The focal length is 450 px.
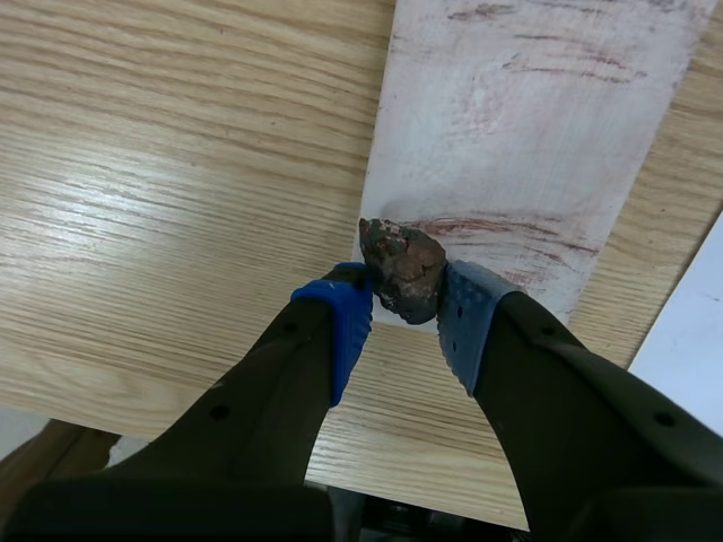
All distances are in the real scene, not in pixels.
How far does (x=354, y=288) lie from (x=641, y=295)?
0.083m

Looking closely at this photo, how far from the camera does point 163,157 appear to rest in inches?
4.96

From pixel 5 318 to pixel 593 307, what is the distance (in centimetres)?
20.2

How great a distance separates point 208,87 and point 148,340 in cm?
9.1

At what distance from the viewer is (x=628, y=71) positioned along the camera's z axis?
97 millimetres

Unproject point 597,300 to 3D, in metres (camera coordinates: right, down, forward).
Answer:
(0.068, 0.006, 0.130)

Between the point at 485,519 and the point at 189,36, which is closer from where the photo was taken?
the point at 189,36

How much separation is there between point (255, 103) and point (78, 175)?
2.40 inches

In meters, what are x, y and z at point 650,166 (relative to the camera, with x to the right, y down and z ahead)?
(0.072, -0.029, 0.112)

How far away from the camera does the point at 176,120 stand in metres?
0.121

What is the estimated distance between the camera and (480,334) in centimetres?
11.9

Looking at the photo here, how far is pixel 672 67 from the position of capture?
0.315 ft

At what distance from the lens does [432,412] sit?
6.19 inches

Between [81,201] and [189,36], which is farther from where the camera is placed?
[81,201]

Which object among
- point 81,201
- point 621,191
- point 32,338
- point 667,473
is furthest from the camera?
point 32,338

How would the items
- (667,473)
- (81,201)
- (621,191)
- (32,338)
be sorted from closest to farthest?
1. (667,473)
2. (621,191)
3. (81,201)
4. (32,338)

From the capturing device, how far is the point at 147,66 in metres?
0.115

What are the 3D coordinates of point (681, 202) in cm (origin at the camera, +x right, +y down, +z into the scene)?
(8.3, -2.0, 11.5)

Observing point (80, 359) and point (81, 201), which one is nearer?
point (81, 201)

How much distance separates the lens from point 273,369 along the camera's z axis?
87mm

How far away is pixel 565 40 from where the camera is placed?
95 millimetres

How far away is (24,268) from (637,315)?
199 mm

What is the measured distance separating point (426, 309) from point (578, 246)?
4.8cm
